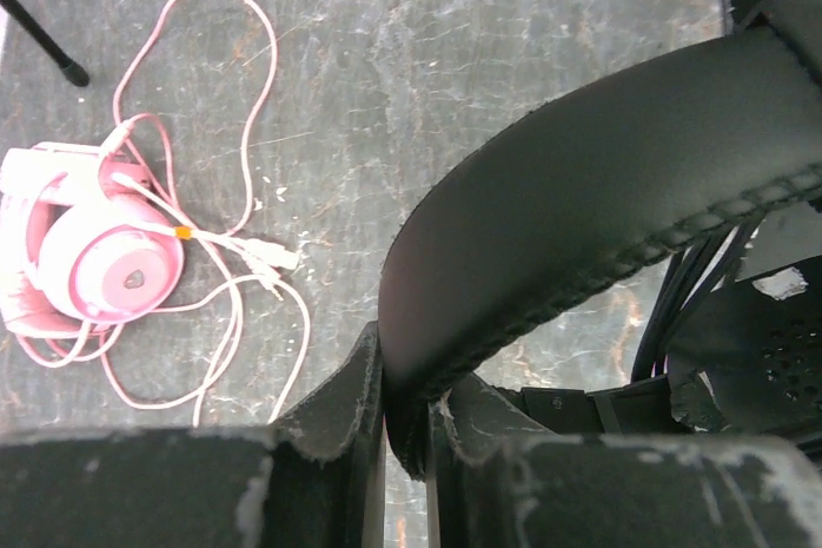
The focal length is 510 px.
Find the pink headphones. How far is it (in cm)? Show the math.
Position in the image: (80, 265)
Edges: (82, 321), (96, 147)
Span in pixels = sqrt((96 - 82)**2 + (321 - 147)**2) = 175 px
Real span ~ 13.5 cm
Distance = focal length * real span / span in pixels = 510 * 13.5 / 175 = 39.3 cm
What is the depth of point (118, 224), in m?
0.38
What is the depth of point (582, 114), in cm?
8.0
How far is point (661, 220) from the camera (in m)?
0.07
